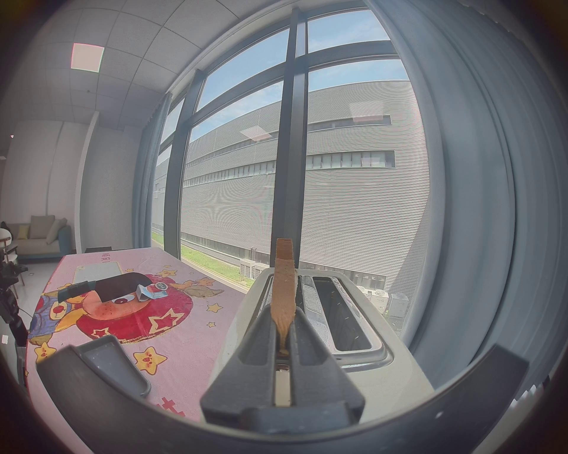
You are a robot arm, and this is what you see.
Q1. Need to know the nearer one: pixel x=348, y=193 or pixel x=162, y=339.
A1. That would be pixel x=162, y=339.

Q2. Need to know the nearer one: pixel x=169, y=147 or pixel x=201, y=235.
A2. That would be pixel x=201, y=235.

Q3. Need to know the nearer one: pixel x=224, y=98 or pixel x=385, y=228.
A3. That would be pixel x=385, y=228.

